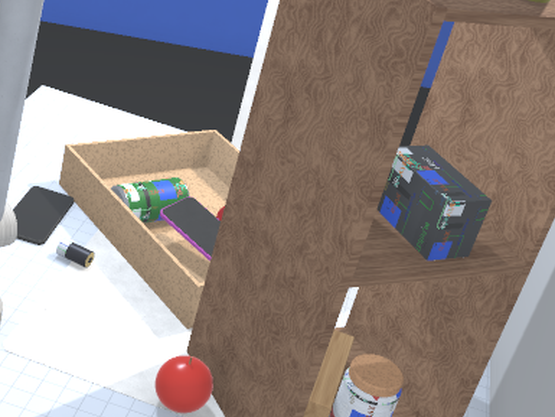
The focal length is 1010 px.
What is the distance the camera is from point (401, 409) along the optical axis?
1.367m

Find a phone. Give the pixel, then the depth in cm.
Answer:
[41, 214], 155.9 cm

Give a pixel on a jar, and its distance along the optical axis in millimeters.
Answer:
[366,398], 1241 millimeters

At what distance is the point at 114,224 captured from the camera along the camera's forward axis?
1537mm

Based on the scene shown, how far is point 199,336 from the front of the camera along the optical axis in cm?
133.7

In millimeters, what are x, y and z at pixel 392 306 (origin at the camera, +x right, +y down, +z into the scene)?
(160, 136, 1396)

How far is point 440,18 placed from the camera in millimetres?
903

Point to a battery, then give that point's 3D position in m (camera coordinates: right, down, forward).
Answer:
(75,253), at (-0.295, 0.066, 1.470)

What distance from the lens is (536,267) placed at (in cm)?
143.2

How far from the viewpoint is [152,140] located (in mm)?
1728

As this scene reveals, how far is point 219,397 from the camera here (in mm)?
1292

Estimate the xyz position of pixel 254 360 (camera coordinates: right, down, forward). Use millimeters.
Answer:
(-28, 182, 1209)

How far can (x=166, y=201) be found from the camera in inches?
62.97
